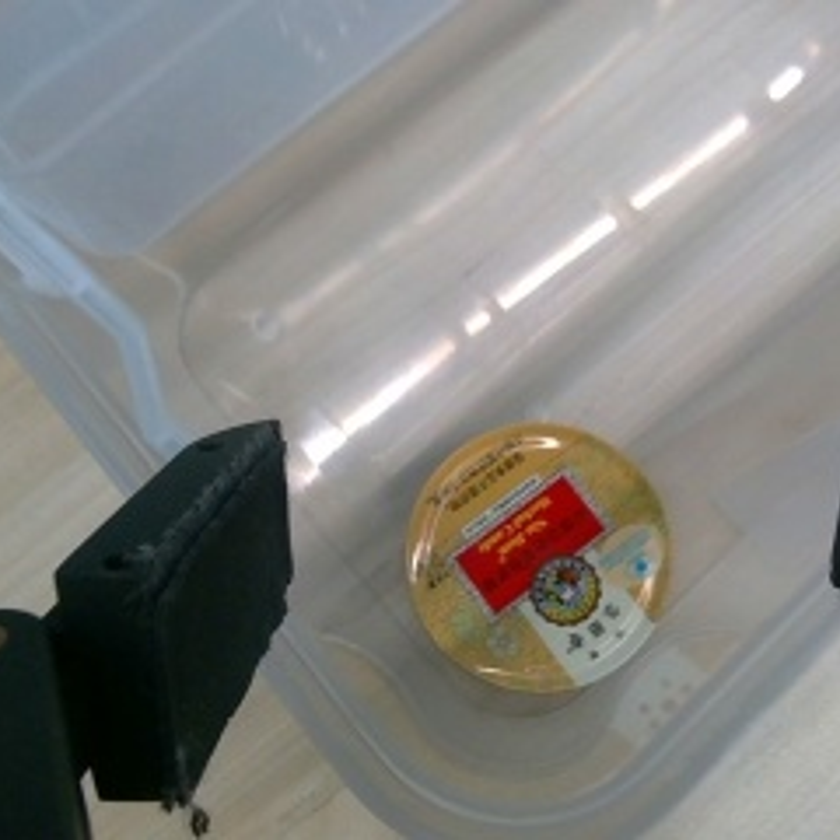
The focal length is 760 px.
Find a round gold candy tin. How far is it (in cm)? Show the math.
Location: (537, 526)
Edge pixels: (537, 425), (537, 691)
Size in pixels = 691 − 425 = 266 px
Actual size ≈ 6.8 cm
Depth = focal length × actual size ÷ size in pixels = 760 × 6.8 ÷ 266 = 19.4 cm
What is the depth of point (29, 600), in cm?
22.7
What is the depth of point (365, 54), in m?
0.27
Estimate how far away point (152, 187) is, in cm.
25.6
